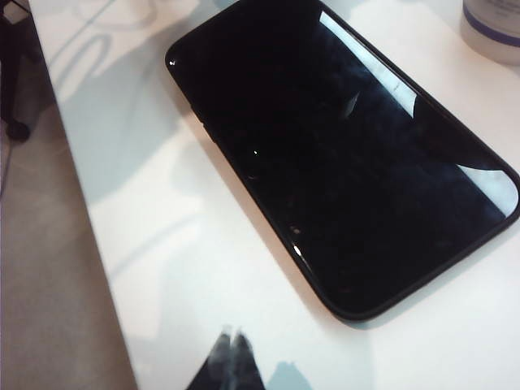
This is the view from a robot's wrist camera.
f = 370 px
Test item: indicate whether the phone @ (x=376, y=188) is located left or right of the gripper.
I'd say right.
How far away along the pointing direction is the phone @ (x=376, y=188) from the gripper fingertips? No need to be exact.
I'd say 6 centimetres.
